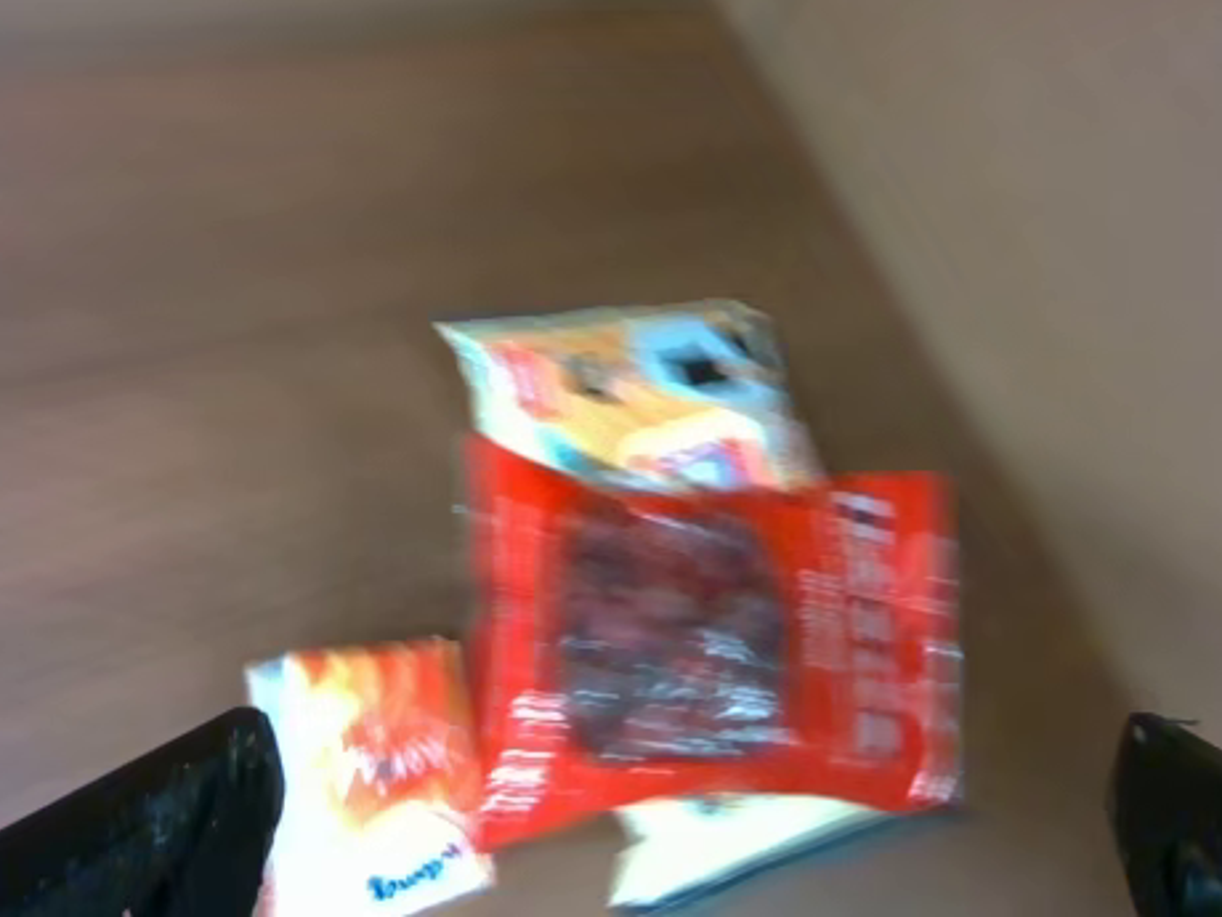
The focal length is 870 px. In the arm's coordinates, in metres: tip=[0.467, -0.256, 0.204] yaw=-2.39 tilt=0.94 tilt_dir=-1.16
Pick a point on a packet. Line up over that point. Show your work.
Packet: pixel (375, 841)
Going straight down, the gripper lands at: (421, 803)
Error right in the image ≈ -0.011 m
Error up in the image ≈ -0.010 m
Image right, in the arm's axes = (cos(yaw), sin(yaw)) = (cos(-2.39), sin(-2.39)) = (-0.731, -0.683)
Image up, in the arm's axes = (-sin(yaw), cos(yaw)) = (0.683, -0.731)
Move = error right · image right + error up · image up = -0.011 · (-0.731, -0.683) + (-0.010) · (0.683, -0.731) = (0.001, 0.015) m
New position = tip + move = (0.467, -0.256) + (0.001, 0.015) = (0.468, -0.241) m
Length of the move = √(0.001² + 0.015²) = 0.015 m
Already lined up (within 0.02 m)? 0.015 < 0.02, so yes
